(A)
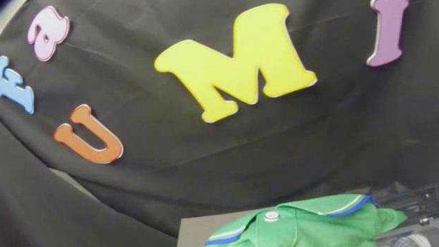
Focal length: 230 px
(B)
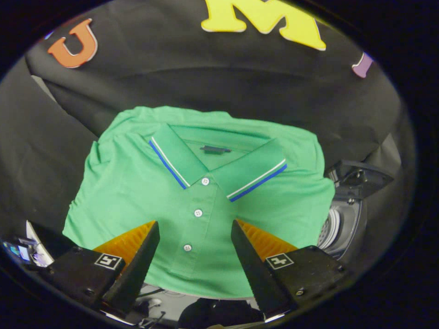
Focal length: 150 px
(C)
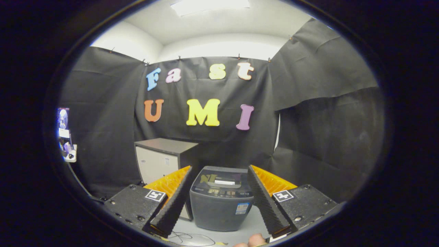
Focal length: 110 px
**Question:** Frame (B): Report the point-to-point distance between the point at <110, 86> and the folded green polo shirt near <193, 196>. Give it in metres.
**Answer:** 0.678 metres.

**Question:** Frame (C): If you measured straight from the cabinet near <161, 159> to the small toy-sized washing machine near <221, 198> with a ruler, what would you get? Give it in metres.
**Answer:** 0.379 metres.

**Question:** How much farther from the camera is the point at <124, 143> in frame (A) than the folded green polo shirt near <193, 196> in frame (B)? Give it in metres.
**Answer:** 0.634 metres.

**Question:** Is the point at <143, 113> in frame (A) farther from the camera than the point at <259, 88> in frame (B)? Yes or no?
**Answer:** Yes.

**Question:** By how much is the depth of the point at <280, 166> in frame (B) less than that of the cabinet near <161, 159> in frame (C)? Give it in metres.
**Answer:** 0.319 metres.

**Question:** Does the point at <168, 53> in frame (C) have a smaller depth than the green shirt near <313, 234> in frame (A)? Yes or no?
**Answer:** No.

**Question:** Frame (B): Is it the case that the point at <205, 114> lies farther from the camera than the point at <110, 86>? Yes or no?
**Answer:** No.

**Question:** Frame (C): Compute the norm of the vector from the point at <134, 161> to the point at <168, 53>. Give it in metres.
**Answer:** 1.799 metres.

